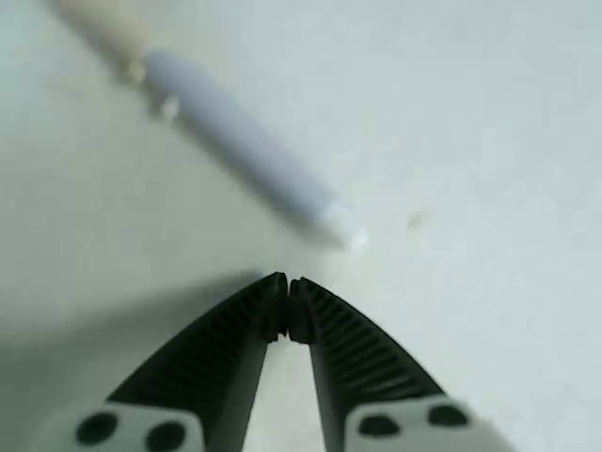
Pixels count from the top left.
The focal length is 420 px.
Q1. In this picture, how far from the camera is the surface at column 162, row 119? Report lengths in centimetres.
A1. about 14.4 cm

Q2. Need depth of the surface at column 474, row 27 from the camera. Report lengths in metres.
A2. about 0.174 m

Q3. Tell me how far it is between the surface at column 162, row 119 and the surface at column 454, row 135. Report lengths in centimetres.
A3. about 10.9 cm

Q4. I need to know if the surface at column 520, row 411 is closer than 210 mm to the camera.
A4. yep

